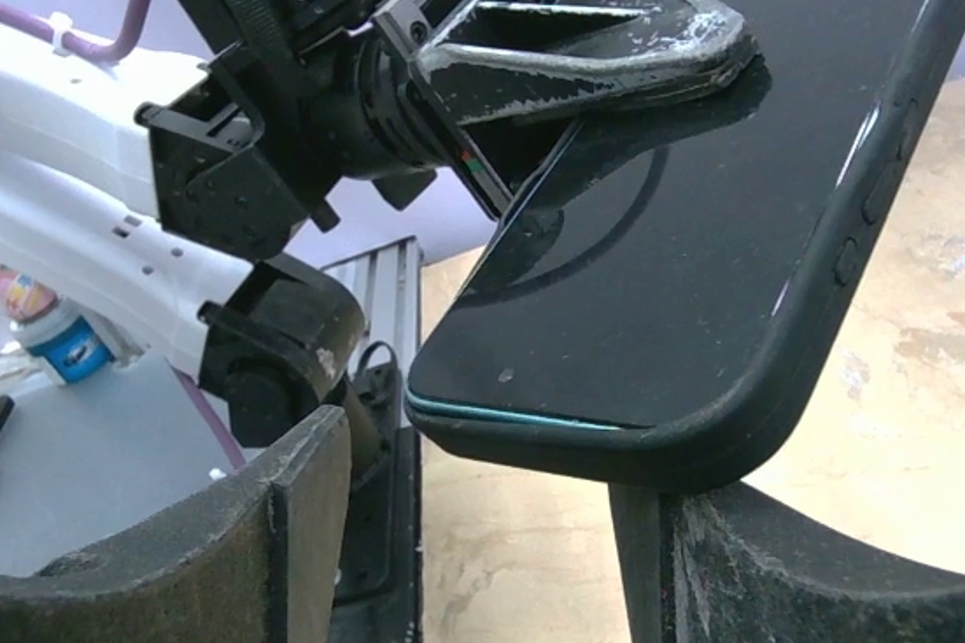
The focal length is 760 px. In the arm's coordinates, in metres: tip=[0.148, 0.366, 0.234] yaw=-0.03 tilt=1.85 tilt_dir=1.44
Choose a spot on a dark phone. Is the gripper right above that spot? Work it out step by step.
Dark phone: at (617, 363)
Where the gripper would land: (477, 419)
Gap right in the image ≈ 0.031 m
Gap up in the image ≈ -0.029 m (measured in the arm's xy plane; from this camera angle, the point appears above the landing spot)
Image right, in the arm's axes = (cos(yaw), sin(yaw)) = (cos(-0.03), sin(-0.03)) = (1.000, -0.030)
Image up, in the arm's axes = (-sin(yaw), cos(yaw)) = (0.030, 1.000)
Move = gap right × image right + gap up × image up = 0.031 × (1.000, -0.030) + (-0.029) × (0.030, 1.000) = (0.030, -0.030) m
Goal = tip + move = (0.148, 0.366) + (0.030, -0.030) = (0.178, 0.336) m
Distance to move = √(0.030² + (-0.030)²) = 0.042 m
Lined up (within 0.02 m)? 0.042 ≥ 0.02, so no
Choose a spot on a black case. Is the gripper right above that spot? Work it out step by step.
Black case: at (685, 456)
Where the gripper would land: (477, 419)
Gap right in the image ≈ 0.036 m
Gap up in the image ≈ -0.047 m
Image right, in the arm's axes = (cos(yaw), sin(yaw)) = (cos(-0.03), sin(-0.03)) = (1.000, -0.030)
Image up, in the arm's axes = (-sin(yaw), cos(yaw)) = (0.030, 1.000)
Move = gap right × image right + gap up × image up = 0.036 × (1.000, -0.030) + (-0.047) × (0.030, 1.000) = (0.035, -0.048) m
Goal = tip + move = (0.148, 0.366) + (0.035, -0.048) = (0.183, 0.318) m
Distance to move = √(0.035² + (-0.048)²) = 0.059 m
Lined up (within 0.02 m)? 0.059 ≥ 0.02, so no
